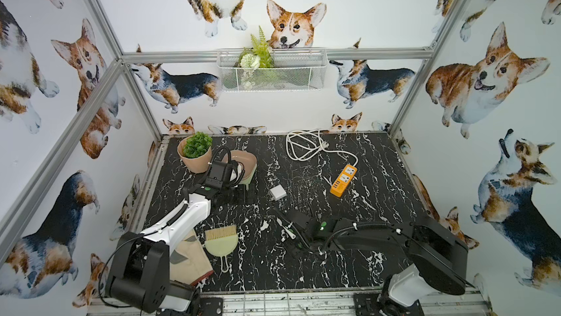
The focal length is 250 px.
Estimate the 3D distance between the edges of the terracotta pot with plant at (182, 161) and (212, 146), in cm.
13.4
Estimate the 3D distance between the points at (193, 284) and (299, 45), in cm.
92.7
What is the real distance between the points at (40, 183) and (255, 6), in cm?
79.3
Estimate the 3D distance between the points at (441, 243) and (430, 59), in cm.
78.4
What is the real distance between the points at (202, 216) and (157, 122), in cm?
77.7
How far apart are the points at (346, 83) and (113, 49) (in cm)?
92.2
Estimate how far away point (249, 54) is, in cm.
86.2
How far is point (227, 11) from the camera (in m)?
0.84
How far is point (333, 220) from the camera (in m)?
0.64
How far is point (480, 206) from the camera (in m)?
0.79
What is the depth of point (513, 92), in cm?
68.5
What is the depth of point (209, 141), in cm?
103.6
